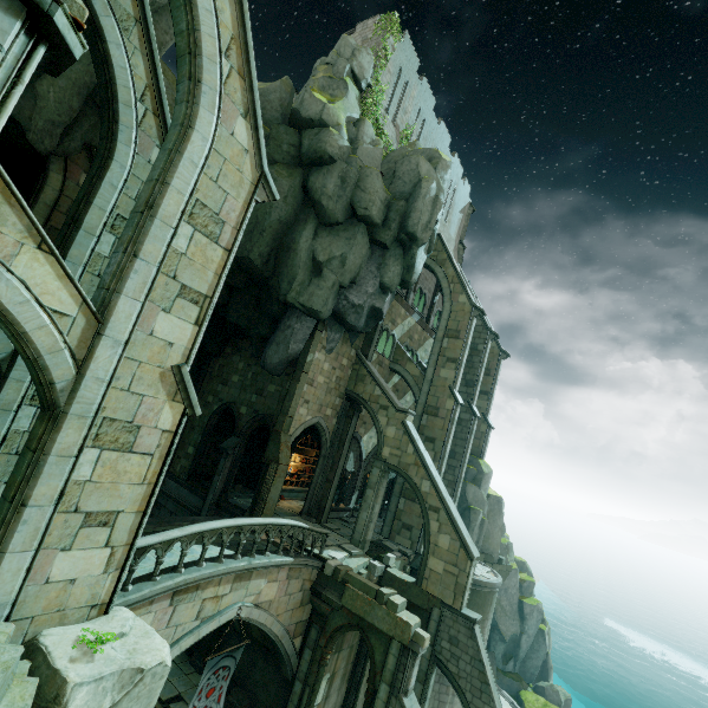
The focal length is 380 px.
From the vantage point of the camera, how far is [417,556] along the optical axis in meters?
22.0

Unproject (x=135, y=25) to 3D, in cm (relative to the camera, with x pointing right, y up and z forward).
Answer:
(-636, 957, 1138)

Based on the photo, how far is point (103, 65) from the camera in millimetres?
10965

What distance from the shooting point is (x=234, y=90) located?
953cm

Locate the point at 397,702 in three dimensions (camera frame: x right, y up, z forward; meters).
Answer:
(1.53, -12.00, 12.69)

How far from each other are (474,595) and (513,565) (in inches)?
462

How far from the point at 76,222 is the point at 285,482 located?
19187 mm

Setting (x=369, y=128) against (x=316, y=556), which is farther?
(x=369, y=128)

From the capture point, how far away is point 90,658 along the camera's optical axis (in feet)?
23.8

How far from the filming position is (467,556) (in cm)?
1655

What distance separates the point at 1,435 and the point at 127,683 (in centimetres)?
702

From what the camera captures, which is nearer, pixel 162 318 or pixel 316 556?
pixel 162 318

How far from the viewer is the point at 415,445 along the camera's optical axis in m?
19.5

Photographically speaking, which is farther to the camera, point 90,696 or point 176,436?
point 176,436

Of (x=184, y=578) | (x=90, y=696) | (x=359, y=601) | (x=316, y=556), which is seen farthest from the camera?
(x=316, y=556)

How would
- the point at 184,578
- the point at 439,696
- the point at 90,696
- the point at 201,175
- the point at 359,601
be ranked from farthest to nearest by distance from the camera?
1. the point at 439,696
2. the point at 359,601
3. the point at 184,578
4. the point at 201,175
5. the point at 90,696

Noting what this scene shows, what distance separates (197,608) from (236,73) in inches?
579

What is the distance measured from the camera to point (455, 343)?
24919 millimetres

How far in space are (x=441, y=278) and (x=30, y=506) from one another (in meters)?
24.9

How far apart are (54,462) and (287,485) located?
18.9m

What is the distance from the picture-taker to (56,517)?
758 cm

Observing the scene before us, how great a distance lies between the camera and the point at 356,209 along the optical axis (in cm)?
1970

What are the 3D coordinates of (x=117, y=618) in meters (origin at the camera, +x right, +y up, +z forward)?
(-5.29, -5.95, 8.43)
